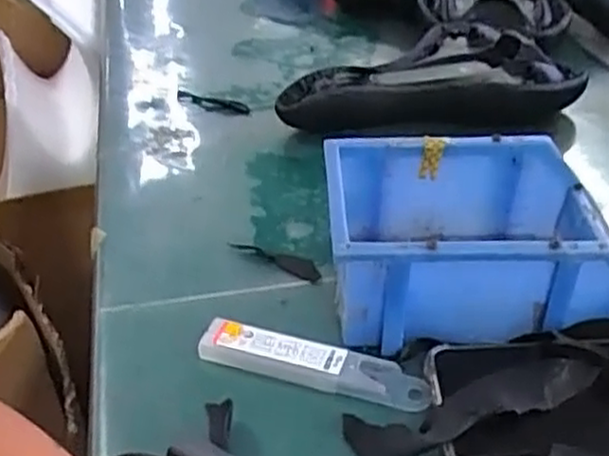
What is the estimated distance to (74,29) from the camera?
82.6cm

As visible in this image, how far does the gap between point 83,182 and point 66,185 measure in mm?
27

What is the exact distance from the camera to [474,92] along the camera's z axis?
638 millimetres

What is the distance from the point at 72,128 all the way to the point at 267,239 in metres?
0.575

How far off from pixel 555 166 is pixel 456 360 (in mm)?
151

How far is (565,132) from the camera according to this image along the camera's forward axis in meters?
0.692

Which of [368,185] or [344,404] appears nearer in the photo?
[344,404]

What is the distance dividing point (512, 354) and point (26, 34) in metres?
0.911

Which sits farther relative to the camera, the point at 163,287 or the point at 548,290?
the point at 163,287

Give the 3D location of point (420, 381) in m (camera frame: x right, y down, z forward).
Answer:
(0.063, 0.084, 0.412)

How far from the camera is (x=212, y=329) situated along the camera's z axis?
428mm

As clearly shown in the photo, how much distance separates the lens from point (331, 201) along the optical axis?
0.428m

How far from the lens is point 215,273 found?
495mm

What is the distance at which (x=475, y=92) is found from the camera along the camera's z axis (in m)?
0.637

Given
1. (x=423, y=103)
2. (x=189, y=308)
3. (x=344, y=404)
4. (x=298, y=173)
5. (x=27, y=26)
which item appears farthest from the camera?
(x=27, y=26)

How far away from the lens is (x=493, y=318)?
1.390 feet

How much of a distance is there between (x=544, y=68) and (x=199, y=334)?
38.4cm

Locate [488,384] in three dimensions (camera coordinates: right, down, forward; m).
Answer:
(0.094, 0.080, 0.387)

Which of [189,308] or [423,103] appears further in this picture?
[423,103]

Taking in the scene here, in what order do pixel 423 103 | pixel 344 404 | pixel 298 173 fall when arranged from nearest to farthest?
pixel 344 404
pixel 298 173
pixel 423 103

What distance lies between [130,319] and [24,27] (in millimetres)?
761

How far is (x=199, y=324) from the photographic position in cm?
44.9

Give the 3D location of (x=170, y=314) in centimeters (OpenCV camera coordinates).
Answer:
(-8.0, 5.2, 45.4)
